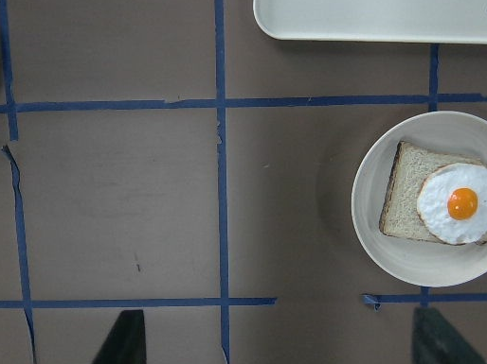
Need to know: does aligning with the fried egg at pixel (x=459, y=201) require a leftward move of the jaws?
no
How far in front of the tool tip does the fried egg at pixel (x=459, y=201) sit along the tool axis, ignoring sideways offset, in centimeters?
about 32.1cm
